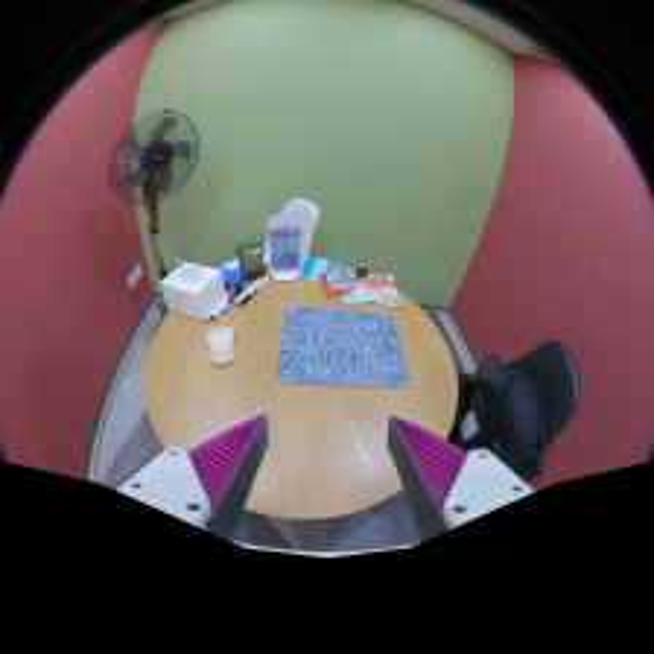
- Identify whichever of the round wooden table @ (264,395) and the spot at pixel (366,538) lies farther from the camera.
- the spot at pixel (366,538)
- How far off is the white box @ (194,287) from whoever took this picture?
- 57.3 cm
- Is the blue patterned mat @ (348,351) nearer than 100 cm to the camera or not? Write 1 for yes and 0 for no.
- 1
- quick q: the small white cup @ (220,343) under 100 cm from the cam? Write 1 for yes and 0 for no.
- 1
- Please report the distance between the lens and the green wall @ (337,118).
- 102.3 cm
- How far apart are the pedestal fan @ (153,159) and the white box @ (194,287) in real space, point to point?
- 67.6 cm
